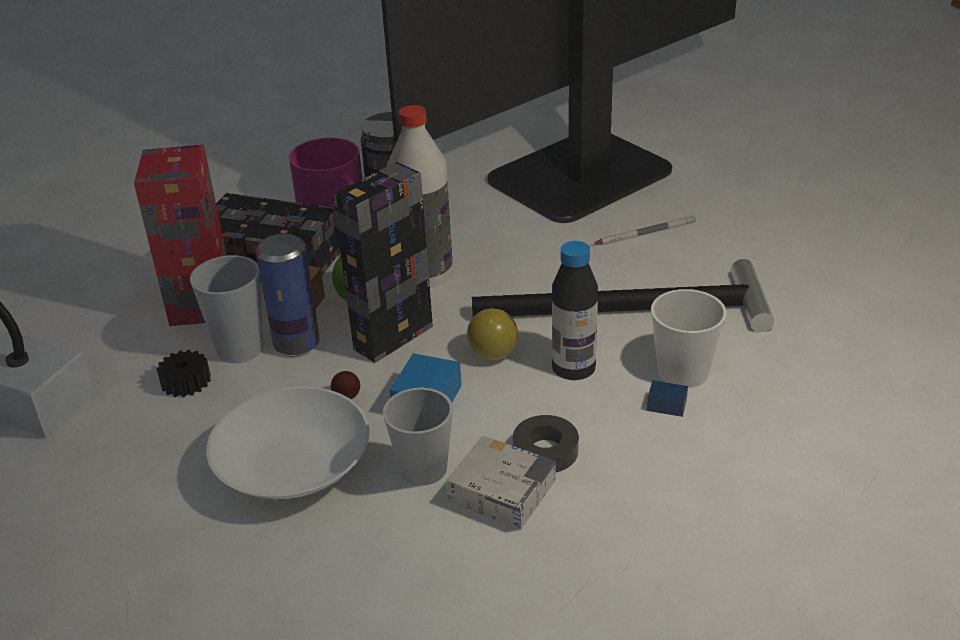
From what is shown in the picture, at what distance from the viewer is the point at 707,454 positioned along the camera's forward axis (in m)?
1.124

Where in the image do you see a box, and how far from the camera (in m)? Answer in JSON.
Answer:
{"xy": [178, 223], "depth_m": 1.254}

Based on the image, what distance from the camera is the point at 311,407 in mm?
1177

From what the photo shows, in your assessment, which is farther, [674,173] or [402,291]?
[674,173]

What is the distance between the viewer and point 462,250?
1441 mm

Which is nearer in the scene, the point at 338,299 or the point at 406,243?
the point at 406,243

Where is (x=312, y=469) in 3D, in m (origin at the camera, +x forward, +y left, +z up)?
(1.123, 0.165, -0.147)

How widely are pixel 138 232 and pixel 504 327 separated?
56.9cm

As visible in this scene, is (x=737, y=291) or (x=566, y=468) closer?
(x=566, y=468)

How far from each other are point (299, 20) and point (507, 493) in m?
1.307

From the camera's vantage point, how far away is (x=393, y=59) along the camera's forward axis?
1280 mm

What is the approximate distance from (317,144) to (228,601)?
0.712 m

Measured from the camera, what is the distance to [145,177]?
1227mm

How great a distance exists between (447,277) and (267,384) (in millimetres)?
269

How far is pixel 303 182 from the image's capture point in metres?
1.467

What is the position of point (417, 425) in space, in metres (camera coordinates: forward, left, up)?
(1.122, 0.062, -0.104)

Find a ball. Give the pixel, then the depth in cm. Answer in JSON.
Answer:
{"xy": [492, 334], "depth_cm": 122.1}

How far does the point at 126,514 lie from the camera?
3.572ft

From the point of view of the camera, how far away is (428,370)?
3.916 feet
